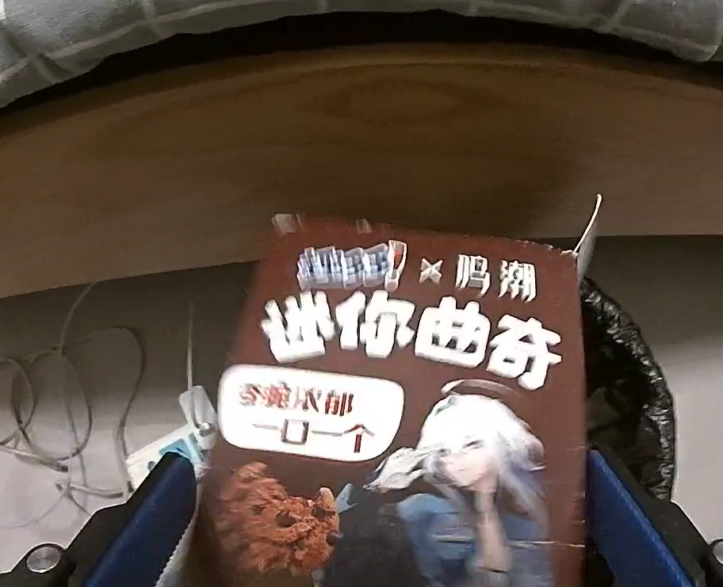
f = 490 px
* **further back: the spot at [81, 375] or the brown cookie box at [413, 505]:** the spot at [81, 375]
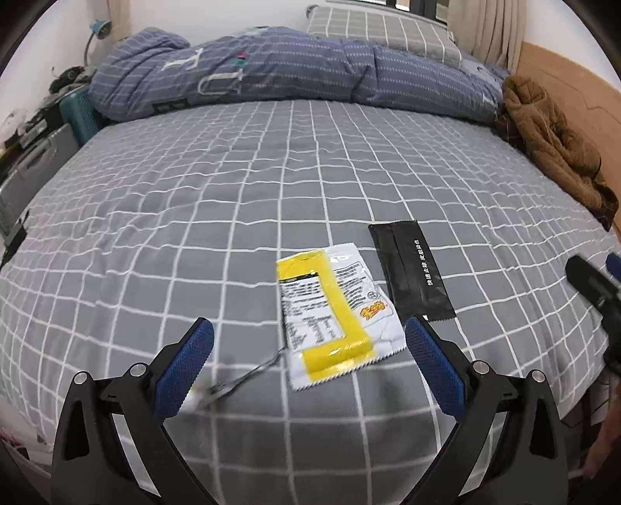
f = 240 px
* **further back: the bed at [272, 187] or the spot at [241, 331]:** the bed at [272, 187]
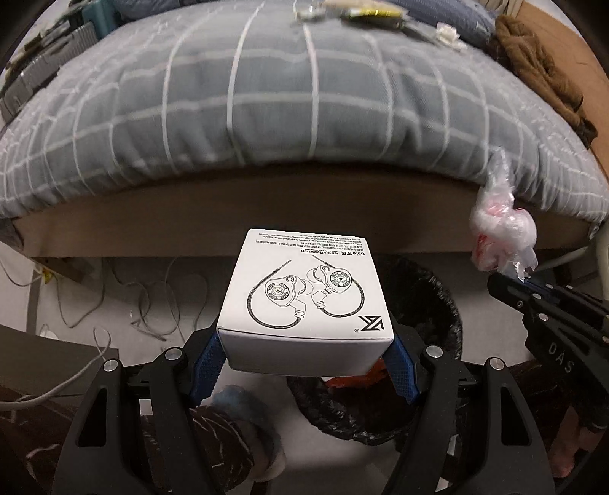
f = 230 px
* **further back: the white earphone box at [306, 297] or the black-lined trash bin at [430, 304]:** the black-lined trash bin
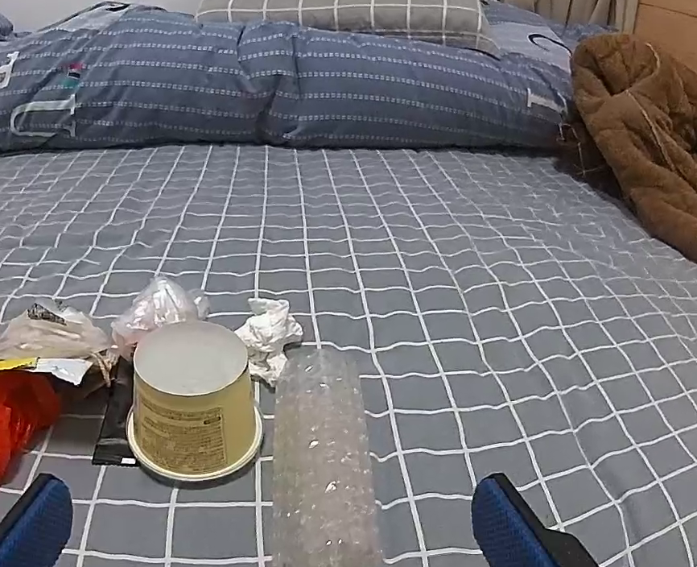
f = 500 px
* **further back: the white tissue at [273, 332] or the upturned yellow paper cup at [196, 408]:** the white tissue
